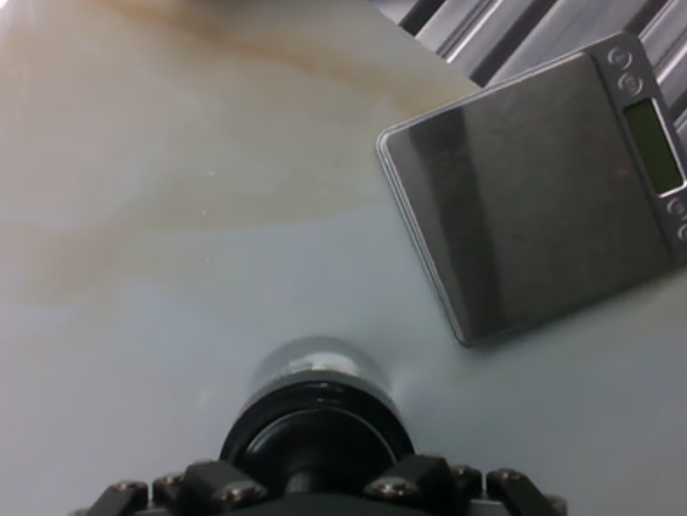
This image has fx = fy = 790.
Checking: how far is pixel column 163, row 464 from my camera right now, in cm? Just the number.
35.8

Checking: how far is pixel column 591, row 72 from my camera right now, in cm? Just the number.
34.8

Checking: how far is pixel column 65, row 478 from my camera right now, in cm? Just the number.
35.7

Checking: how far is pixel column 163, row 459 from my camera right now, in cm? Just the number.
35.9

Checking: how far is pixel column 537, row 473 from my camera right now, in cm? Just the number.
36.6

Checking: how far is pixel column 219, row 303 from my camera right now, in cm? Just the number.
35.8

